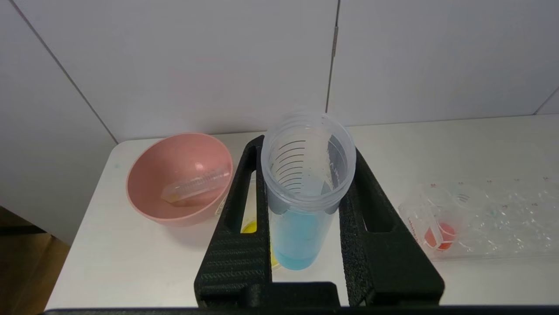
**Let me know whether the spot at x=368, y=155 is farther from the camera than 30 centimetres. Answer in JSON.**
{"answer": true}

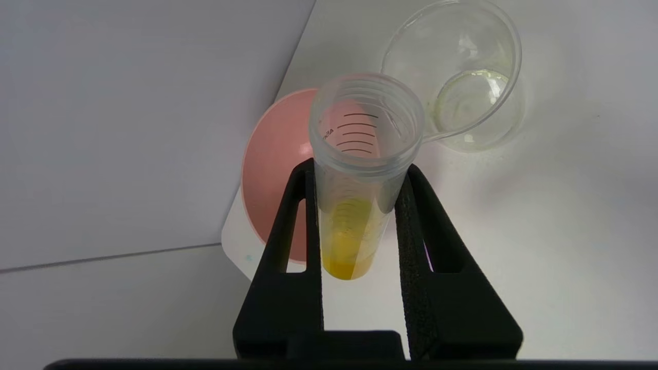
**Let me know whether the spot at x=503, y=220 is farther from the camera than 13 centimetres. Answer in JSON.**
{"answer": true}

